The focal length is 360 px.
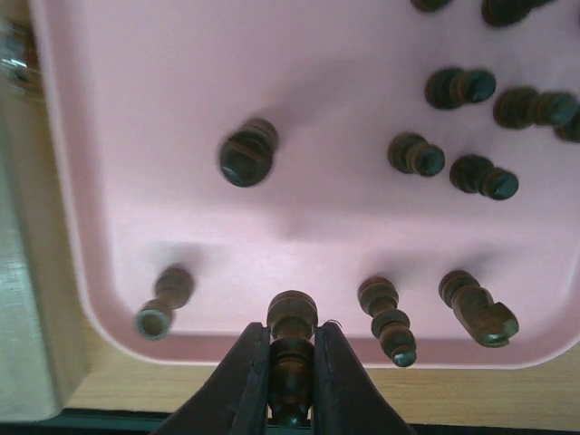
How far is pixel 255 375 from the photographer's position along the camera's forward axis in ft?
0.208

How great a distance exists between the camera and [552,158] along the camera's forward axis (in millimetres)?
144

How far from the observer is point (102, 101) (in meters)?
0.134

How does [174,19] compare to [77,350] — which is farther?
[77,350]

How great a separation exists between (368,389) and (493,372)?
0.159 m

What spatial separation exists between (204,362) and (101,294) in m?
0.054

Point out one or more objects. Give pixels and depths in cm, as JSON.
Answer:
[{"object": "pink tray", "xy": [135, 135], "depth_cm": 13.8}]

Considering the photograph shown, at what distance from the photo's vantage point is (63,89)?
0.422 ft

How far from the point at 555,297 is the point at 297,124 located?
5.64 inches

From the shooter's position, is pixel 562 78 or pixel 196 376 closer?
pixel 562 78

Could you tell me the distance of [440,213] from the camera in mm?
150

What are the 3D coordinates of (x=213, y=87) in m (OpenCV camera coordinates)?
(-0.029, -0.049, 0.134)

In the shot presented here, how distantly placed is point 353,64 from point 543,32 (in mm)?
71

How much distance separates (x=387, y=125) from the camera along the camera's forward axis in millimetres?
139

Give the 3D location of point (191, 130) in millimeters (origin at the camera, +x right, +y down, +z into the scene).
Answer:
(-39, -34, 138)

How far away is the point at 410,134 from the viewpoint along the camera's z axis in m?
0.136

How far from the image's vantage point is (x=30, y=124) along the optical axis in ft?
0.428

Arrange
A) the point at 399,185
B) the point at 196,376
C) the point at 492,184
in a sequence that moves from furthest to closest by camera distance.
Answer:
1. the point at 196,376
2. the point at 399,185
3. the point at 492,184
